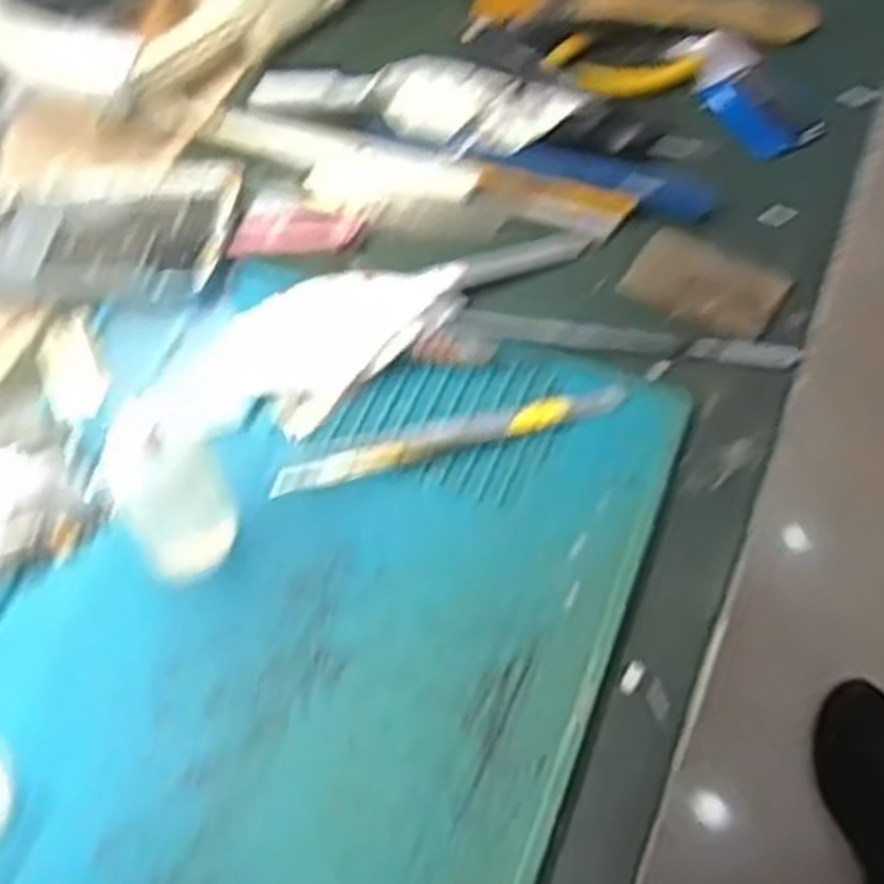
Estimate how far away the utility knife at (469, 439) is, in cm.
43.6
